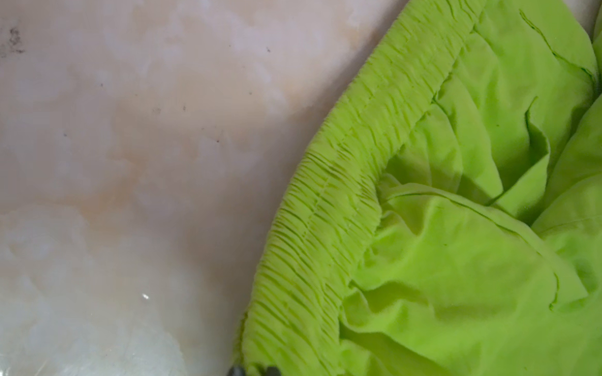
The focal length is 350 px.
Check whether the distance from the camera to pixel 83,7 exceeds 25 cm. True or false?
false
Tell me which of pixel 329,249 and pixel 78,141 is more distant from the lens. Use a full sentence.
Between pixel 329,249 and pixel 78,141, the object deeper in the scene is pixel 329,249.
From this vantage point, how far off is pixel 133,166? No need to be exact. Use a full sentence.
The distance from the camera to pixel 133,166 is 16 cm.
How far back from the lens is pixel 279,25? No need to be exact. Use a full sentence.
In this image, the depth of pixel 279,25 is roughly 20 cm.
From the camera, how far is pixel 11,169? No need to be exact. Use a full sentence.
The estimated depth of pixel 11,169 from the camera is 13 cm.
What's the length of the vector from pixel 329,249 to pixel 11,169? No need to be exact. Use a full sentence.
The real-world distance between pixel 329,249 and pixel 11,169 is approximately 15 cm.
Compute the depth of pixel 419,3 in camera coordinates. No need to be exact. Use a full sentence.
From where the picture was taken, pixel 419,3 is about 22 cm away.
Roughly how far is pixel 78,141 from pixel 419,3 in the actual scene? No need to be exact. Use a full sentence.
In the real scene, pixel 78,141 and pixel 419,3 are separated by 20 cm, point to point.
